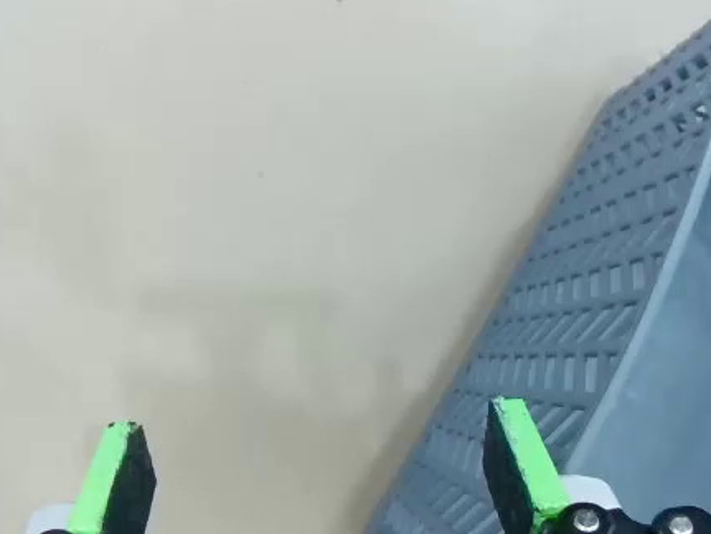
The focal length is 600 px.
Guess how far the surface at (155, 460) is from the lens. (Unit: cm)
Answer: approx. 23.1 centimetres
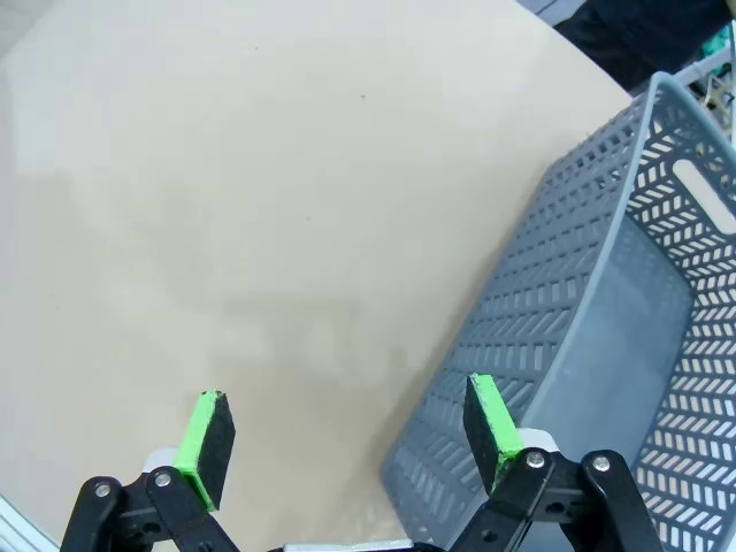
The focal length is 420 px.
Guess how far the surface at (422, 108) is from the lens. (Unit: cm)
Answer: approx. 28.1 centimetres
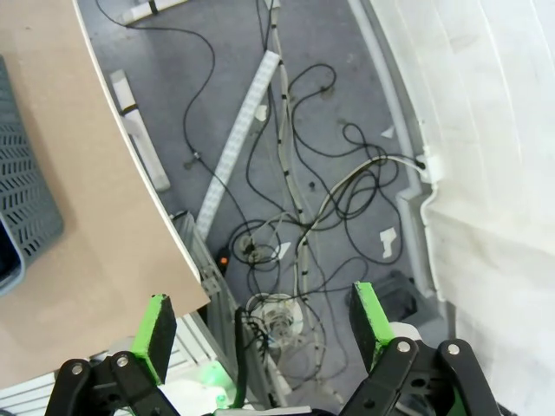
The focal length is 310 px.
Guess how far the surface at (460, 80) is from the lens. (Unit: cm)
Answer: approx. 91.4 centimetres
